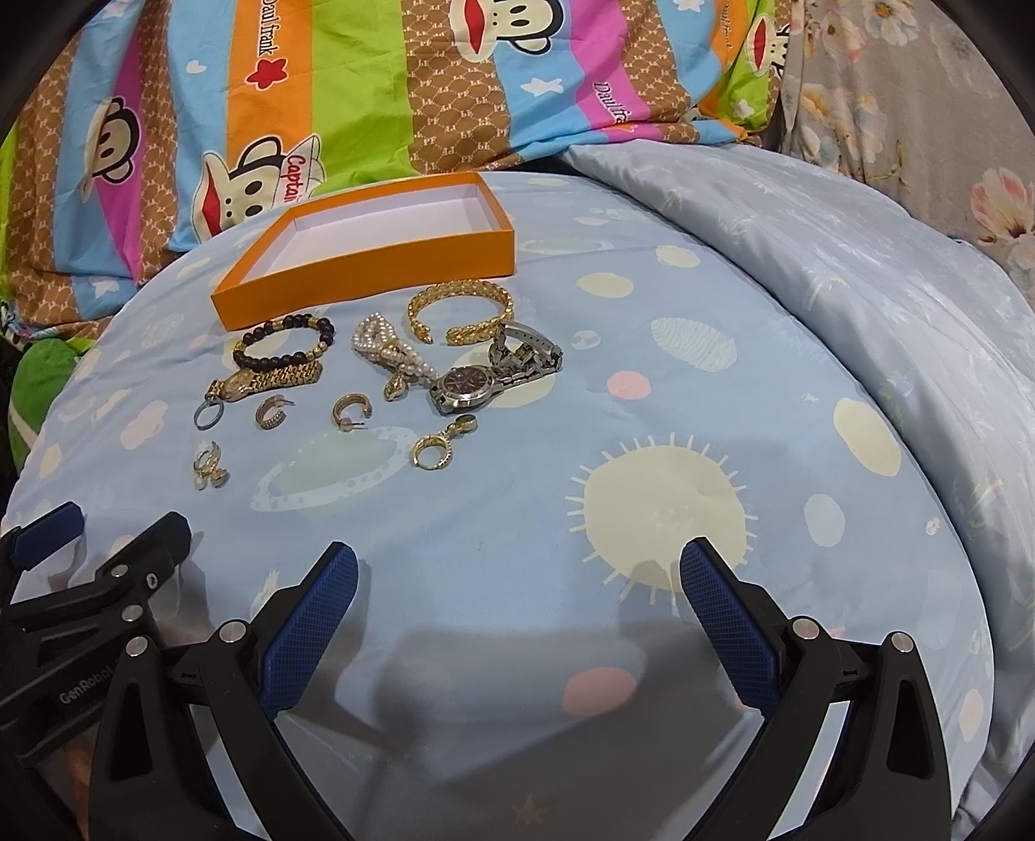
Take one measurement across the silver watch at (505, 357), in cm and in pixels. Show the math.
Actual size ≈ 6.0 cm
Edges: (429, 392), (547, 339)
Size in the image = √((547 - 429)² + (392 - 339)²) = 129 px
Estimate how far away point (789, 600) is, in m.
0.107
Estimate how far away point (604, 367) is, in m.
0.182
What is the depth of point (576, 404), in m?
0.167
